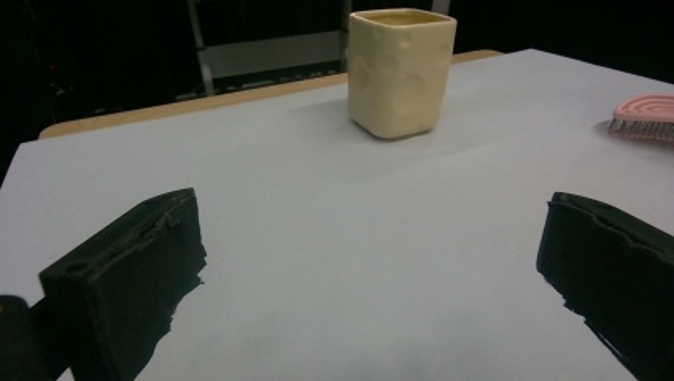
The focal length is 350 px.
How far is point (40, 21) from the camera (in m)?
1.474
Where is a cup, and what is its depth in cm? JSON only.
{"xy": [401, 72], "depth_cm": 30.8}
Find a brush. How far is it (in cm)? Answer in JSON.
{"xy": [647, 119], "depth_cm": 33.8}
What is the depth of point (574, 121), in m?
0.398
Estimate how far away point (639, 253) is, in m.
0.065
